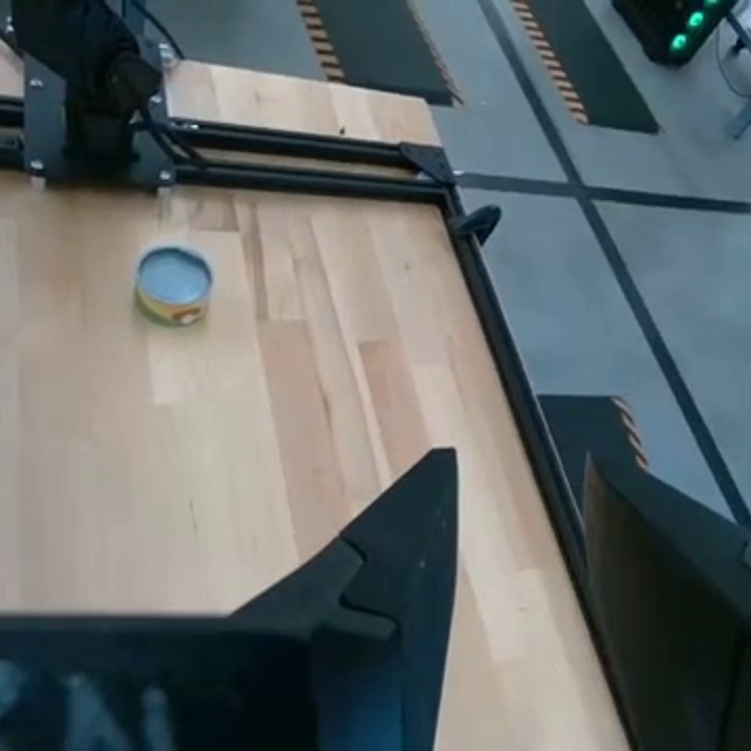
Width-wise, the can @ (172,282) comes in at 6.0 centimetres.
